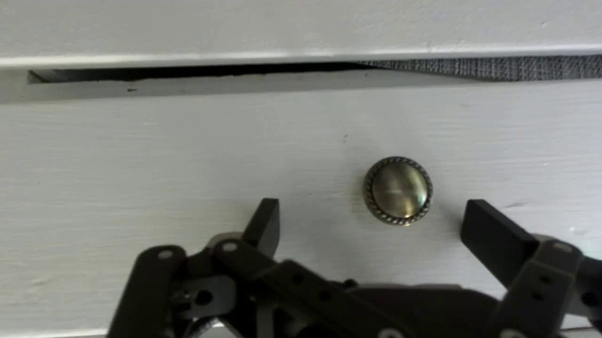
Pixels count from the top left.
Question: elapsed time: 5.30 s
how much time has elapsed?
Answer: 5.30 s have elapsed.

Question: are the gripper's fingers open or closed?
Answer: open

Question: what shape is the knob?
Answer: it's round.

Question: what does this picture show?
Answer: a close-up of a white painted drawer front with a small metal knob, and black gripper fingers reaching in from the bottom.

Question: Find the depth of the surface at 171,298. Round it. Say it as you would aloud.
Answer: nine centimetres

